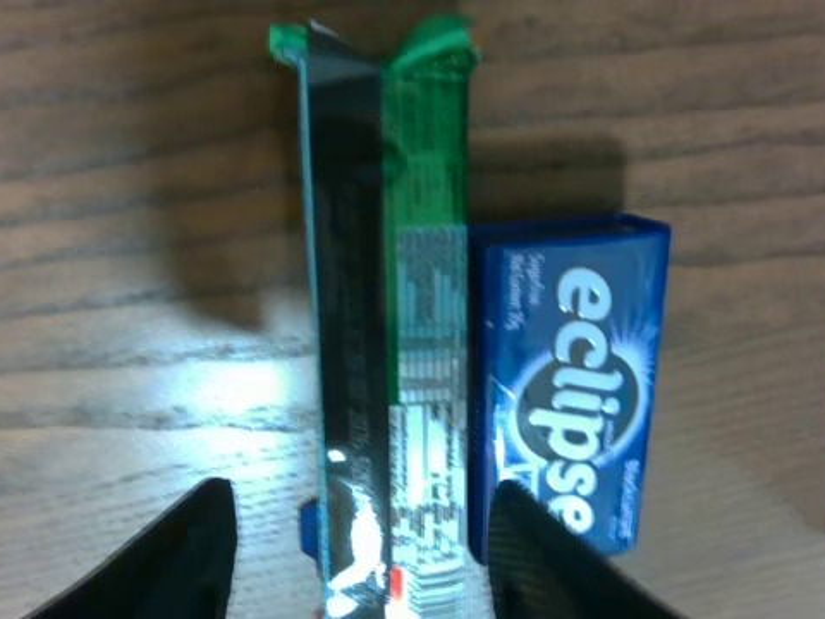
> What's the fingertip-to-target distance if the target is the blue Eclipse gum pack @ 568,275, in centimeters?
5.8cm.
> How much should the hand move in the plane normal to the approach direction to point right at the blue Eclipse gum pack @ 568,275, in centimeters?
4.1cm to the right, 3.2cm up.
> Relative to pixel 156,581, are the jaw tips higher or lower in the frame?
Higher.
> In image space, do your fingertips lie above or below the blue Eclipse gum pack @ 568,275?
Below.
